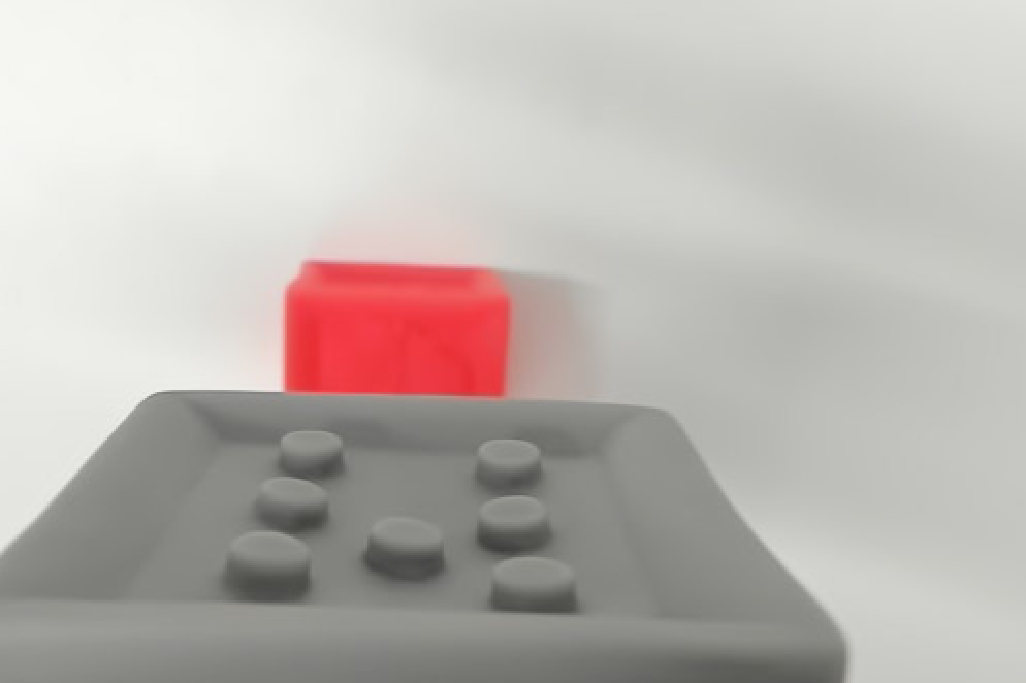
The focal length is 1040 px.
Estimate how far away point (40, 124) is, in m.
0.29
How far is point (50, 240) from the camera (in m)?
0.30
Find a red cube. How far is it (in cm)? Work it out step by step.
Position in the image: (372, 327)
Endpoints: (288, 326), (508, 331)
Size in pixels = √((508 − 288)² + (331 − 326)²) = 220 px
Actual size ≈ 5.3 cm
Depth = focal length × actual size / size in pixels = 1040 × 5.3 / 220 = 25.1 cm
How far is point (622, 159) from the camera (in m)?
0.29
